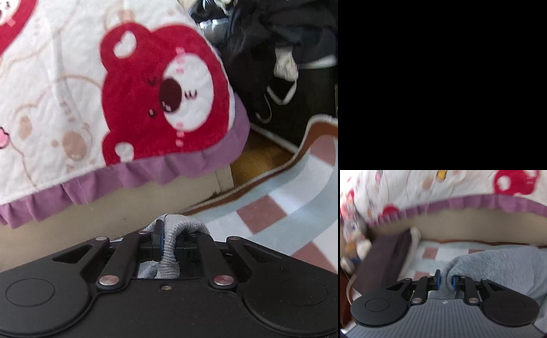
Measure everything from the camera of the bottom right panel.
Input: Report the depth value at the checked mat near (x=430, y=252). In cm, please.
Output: 47.4 cm
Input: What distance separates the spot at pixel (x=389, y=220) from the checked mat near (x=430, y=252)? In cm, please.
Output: 29.0 cm
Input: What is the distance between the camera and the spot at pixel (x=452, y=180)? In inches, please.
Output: 9.3 in
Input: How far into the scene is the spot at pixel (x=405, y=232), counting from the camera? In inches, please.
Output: 15.9 in
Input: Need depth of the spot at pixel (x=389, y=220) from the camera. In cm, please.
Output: 42.9 cm
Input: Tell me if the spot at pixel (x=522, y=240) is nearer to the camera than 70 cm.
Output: yes
